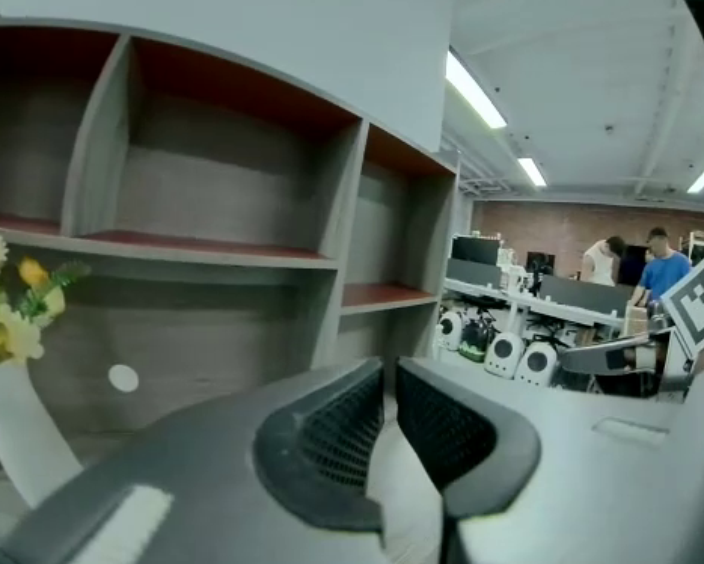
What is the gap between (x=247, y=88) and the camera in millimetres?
210

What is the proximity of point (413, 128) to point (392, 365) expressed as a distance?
606mm

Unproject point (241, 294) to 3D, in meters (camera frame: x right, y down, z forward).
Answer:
(-0.178, 0.024, 0.361)

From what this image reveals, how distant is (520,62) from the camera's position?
1072 mm

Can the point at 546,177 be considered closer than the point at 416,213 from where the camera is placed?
No

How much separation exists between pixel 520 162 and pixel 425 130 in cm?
313.3

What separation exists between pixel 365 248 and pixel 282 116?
295 mm

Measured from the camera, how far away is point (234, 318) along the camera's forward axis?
0.363m

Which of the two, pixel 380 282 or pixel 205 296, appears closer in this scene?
pixel 205 296

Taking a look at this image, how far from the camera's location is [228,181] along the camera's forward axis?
30.4 cm

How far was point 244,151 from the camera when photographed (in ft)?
0.992

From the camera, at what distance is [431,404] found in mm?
82

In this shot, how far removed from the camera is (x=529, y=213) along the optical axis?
353.5 cm

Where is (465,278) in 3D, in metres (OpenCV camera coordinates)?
(1.294, -0.017, 2.418)

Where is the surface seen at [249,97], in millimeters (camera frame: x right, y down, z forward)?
(-144, -234, 231)

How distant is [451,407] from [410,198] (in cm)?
51.3

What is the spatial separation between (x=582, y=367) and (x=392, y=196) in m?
0.460

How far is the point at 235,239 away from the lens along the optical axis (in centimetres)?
33.5

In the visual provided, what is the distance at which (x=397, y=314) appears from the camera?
0.559 m

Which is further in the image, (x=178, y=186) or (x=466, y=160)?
(x=466, y=160)

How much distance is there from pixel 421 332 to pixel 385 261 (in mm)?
183

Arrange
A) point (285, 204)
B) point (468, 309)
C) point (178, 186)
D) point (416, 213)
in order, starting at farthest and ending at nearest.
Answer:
point (468, 309) → point (416, 213) → point (285, 204) → point (178, 186)

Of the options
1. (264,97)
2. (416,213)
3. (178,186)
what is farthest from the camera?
(416,213)
